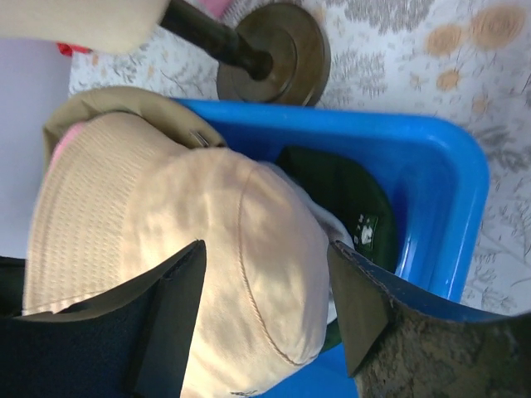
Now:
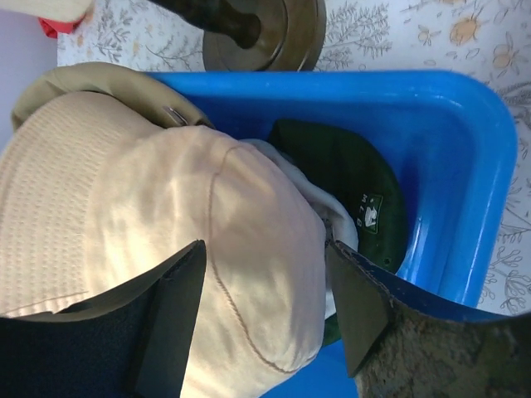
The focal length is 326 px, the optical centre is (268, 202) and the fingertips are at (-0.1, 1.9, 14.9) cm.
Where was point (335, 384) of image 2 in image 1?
[332, 387]
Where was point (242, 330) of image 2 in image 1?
[260, 324]
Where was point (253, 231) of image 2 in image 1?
[274, 240]
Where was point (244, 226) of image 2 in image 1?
[267, 235]
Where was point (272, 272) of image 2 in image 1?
[289, 275]
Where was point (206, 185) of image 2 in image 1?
[236, 199]
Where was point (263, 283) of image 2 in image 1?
[281, 285]
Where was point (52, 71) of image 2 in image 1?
[88, 93]
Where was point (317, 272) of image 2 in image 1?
[323, 279]
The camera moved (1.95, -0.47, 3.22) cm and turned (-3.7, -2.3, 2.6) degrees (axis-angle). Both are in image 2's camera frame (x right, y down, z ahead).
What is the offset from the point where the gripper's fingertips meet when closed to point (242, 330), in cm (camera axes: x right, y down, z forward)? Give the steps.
In image 1: (260, 324)
Lens distortion: small
Corrected for the turn = (260, 324) rotated by (3.7, 2.3, -2.6) degrees = (278, 300)
Shift in x = 278 − 242 = 36 px
Pixels from centre = 278 − 268 = 10 px
Depth = (focal length × move right − pixels from centre × move ahead) ÷ shift = (326 × 1.95 − 10 × 3.22) ÷ 36 = (635.7 − 32.2) ÷ 36 = 603.5 ÷ 36 = 16.8 cm
Right of the camera = (x − centre x) × depth ÷ focal length = (242 − 268) × 16.8 ÷ 326 = -1.3 cm
Down from the camera = (y − centre y) × depth ÷ focal length = (330 − 202) × 16.8 ÷ 326 = 6.6 cm
Offset = (right, down, depth) − fingertips = (-1.3, 6.6, 16.8) − (-0.1, 1.9, 14.9) = (-1.2, 4.7, 1.9) cm
Would closing now pinch that exact spot? no
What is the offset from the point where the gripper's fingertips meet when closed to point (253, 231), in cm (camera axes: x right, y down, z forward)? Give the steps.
In image 1: (274, 240)
Lens distortion: small
Corrected for the turn = (274, 240) rotated by (3.7, 2.3, -2.6) degrees = (288, 218)
Shift in x = 288 − 253 = 35 px
Pixels from centre = 288 − 268 = 20 px
Depth = (focal length × move right − pixels from centre × move ahead) ÷ shift = (326 × 1.95 − 20 × 3.22) ÷ 35 = (635.7 − 64.4) ÷ 35 = 571.3 ÷ 35 = 16.3 cm
Right of the camera = (x − centre x) × depth ÷ focal length = (253 − 268) × 16.3 ÷ 326 = -0.8 cm
Down from the camera = (y − centre y) × depth ÷ focal length = (231 − 202) × 16.3 ÷ 326 = 1.5 cm
Offset = (right, down, depth) − fingertips = (-0.8, 1.5, 16.3) − (-0.1, 1.9, 14.9) = (-0.7, -0.4, 1.4) cm
Would closing now pinch that exact spot? maybe
